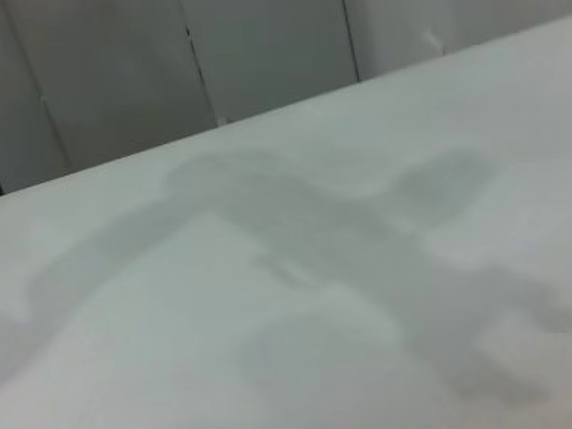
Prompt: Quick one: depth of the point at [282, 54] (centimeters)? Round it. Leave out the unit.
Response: 187

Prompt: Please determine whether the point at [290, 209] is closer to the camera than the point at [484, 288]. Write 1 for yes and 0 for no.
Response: 0

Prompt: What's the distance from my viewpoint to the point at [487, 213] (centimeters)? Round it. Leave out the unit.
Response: 59

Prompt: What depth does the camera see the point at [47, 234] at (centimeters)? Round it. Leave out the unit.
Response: 68

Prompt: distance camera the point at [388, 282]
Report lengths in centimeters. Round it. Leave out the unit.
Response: 55

